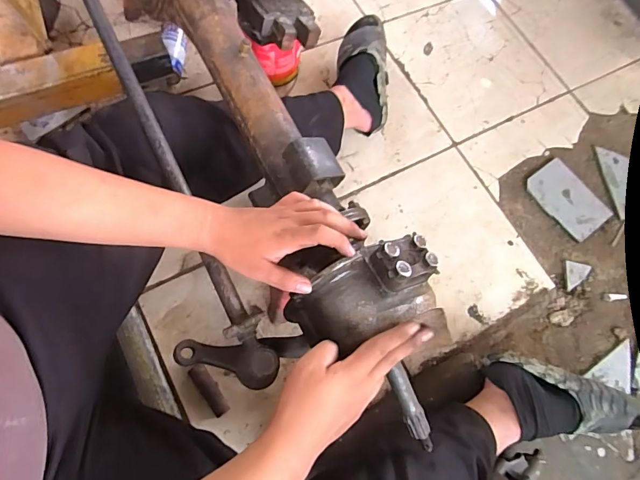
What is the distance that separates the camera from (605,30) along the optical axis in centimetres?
108.7

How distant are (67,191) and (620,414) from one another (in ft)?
2.797

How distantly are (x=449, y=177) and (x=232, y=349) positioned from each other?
0.663 m

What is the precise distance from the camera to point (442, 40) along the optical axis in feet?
3.503

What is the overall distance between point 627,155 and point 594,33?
357 millimetres

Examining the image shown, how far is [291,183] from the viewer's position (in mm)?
552

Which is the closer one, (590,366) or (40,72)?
(40,72)

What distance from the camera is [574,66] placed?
1.056 meters

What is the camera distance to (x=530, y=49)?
1.068 m

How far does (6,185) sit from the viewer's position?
1.280 ft

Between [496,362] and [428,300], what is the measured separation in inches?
13.59

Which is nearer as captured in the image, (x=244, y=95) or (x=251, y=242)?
(x=251, y=242)

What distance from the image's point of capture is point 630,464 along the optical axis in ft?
2.471

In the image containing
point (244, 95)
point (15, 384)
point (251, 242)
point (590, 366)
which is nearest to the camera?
point (15, 384)

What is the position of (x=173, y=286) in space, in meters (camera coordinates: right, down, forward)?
(-0.286, 0.090, 0.807)

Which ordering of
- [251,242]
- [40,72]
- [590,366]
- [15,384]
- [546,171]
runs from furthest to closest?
[546,171]
[590,366]
[40,72]
[251,242]
[15,384]

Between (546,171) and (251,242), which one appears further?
(546,171)

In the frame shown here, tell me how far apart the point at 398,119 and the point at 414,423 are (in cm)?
69.2

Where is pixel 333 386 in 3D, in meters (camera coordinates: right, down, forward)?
(0.013, 0.143, 0.405)

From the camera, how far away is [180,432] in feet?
1.629

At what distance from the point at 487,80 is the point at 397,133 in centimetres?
28.6

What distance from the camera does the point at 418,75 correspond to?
1032 mm

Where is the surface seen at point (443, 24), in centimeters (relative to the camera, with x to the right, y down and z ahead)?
(32.7, -56.7, 108.5)
